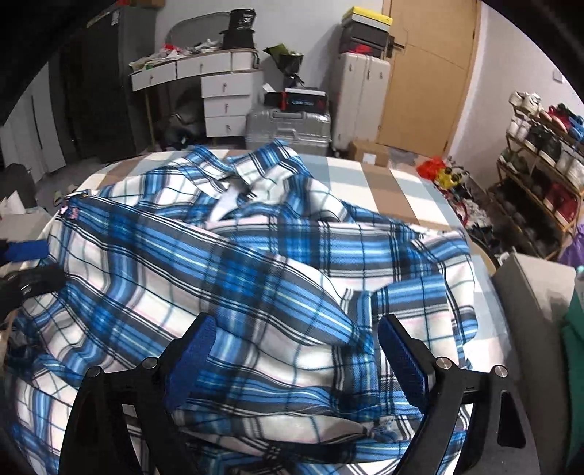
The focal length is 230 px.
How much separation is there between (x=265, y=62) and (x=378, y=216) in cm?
148.0

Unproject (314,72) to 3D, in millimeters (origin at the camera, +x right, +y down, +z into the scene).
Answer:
(115, -1250, 1192)

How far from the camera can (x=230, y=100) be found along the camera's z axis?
1.045 metres

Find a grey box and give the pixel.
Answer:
[537,311]

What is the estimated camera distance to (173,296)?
138 mm

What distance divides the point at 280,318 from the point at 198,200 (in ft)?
0.579

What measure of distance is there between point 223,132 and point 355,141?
0.798 metres

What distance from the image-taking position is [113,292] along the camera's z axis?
132mm

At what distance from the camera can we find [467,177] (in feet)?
3.834

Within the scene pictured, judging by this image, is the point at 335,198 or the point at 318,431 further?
the point at 335,198

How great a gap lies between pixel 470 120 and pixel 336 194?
6.231 ft

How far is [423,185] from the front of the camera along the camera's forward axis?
0.347m

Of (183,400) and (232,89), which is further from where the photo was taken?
(232,89)

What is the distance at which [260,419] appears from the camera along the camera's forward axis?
0.319 feet

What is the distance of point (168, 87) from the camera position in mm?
1085

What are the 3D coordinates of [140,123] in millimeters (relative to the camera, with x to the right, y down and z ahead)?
(-1142, -934, 1129)

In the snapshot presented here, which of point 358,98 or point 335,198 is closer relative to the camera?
point 335,198

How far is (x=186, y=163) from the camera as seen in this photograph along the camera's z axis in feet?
0.863
